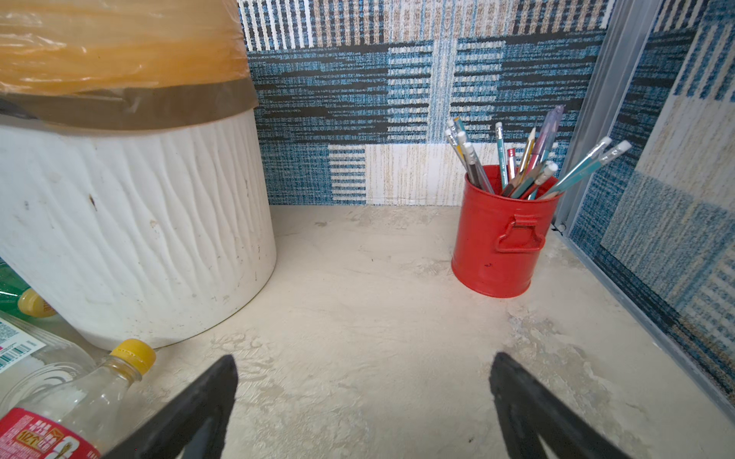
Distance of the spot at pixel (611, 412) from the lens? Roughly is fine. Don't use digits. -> One hundred ninety-seven millimetres
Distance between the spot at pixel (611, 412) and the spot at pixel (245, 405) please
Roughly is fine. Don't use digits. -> Two hundred eighty-six millimetres
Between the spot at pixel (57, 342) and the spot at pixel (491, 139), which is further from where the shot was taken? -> The spot at pixel (491, 139)
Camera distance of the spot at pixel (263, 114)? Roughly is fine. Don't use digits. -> Four hundred sixty-nine millimetres
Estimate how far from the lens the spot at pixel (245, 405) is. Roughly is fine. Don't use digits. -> Two hundred eleven millimetres
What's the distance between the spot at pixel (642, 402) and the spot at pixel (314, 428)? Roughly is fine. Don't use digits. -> Two hundred fifty-six millimetres
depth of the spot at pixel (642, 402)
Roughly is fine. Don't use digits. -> Two hundred two millimetres
